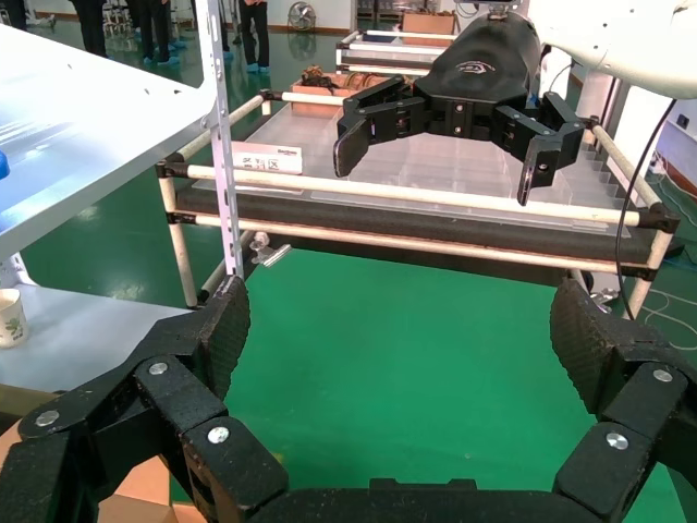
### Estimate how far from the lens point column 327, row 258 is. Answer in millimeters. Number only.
836

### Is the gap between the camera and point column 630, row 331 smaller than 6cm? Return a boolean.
False

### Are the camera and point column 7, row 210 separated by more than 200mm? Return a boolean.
True

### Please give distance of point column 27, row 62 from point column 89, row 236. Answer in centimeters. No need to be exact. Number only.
199

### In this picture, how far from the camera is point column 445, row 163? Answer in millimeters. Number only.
1216

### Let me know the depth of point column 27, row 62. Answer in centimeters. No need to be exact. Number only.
62

